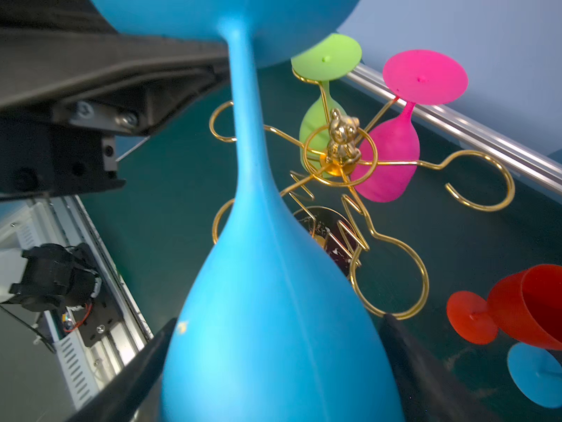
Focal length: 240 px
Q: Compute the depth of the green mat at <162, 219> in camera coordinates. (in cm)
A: Roughly 54.5 cm
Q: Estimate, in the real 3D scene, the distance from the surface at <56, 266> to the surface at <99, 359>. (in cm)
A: Roughly 17.8 cm
